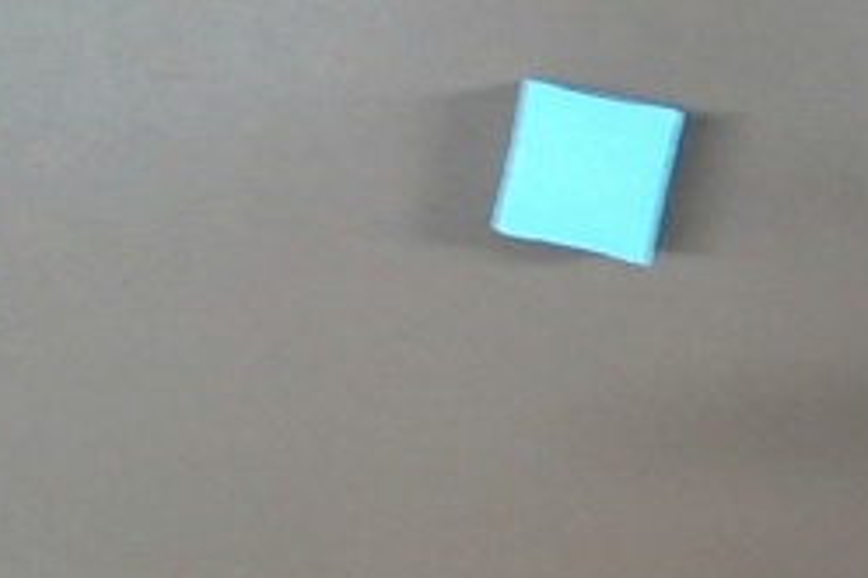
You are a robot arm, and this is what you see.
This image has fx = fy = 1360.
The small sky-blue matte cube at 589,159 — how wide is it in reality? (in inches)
2.4 inches.

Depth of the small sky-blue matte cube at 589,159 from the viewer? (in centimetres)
51.0 centimetres.

